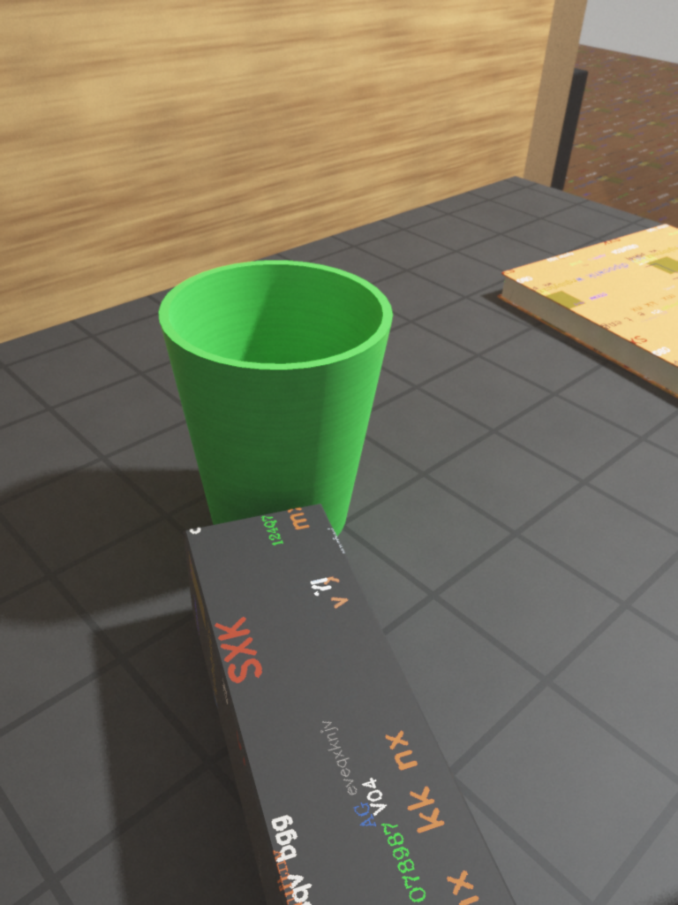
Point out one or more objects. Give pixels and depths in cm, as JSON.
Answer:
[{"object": "cup", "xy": [276, 409], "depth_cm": 23.7}]

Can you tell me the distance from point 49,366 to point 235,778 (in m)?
0.25

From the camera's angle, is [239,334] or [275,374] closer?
[275,374]

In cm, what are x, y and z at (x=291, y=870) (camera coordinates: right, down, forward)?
(-1.0, 8.8, 16.4)

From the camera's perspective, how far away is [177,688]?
244mm

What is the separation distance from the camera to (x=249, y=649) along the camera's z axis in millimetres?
209

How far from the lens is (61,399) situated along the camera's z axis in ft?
1.20

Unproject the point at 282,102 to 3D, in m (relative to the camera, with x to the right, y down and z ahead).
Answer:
(-0.033, -0.205, 0.457)

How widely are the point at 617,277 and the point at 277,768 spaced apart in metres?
0.38

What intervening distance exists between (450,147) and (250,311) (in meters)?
0.36

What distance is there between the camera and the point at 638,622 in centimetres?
27.2

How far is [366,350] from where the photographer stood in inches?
9.35

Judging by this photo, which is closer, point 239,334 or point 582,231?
point 239,334

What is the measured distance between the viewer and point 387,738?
18.9 centimetres

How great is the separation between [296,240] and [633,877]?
0.41m

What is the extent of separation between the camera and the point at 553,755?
230 millimetres

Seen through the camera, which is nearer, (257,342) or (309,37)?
(257,342)

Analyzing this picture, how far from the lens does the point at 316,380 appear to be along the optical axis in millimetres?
232
